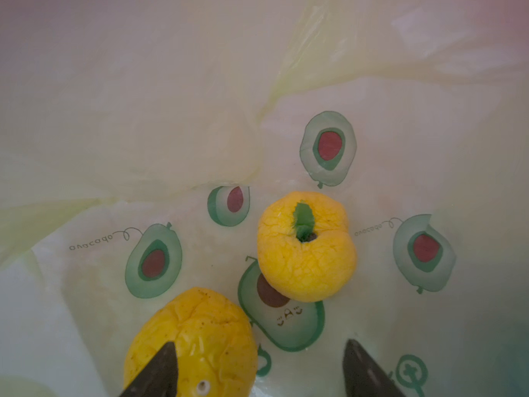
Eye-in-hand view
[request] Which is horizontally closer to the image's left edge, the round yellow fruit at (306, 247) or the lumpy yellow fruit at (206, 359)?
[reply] the lumpy yellow fruit
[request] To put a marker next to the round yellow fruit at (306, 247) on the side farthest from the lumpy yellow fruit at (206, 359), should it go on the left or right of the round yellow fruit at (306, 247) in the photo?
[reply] right
